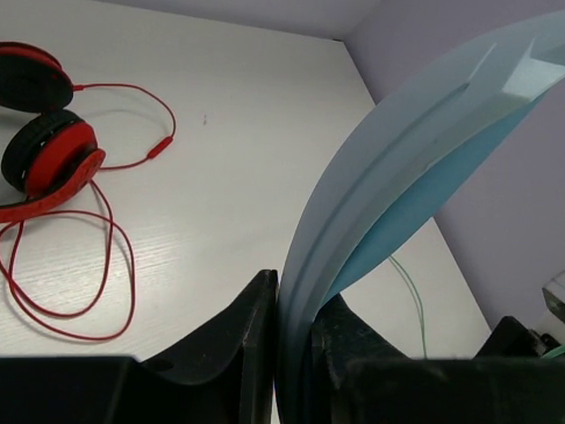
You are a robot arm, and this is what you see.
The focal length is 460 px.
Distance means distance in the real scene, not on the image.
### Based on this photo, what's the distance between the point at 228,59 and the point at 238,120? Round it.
0.12 metres

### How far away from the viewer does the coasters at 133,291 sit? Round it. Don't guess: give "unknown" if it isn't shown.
unknown

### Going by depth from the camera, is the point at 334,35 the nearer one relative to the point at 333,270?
No

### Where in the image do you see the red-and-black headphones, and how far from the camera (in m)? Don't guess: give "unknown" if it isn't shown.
35,137, 0.41 metres

